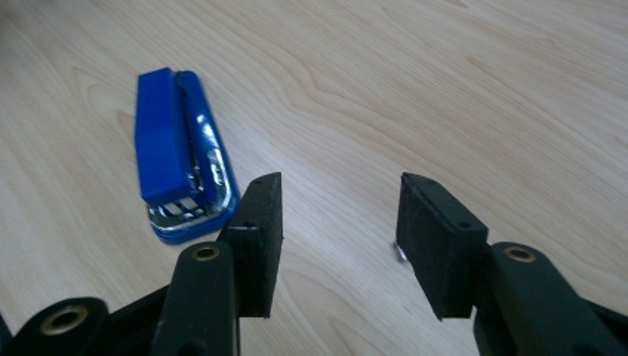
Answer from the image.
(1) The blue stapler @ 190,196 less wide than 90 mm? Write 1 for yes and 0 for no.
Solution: 1
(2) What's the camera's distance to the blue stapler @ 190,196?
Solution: 187 mm
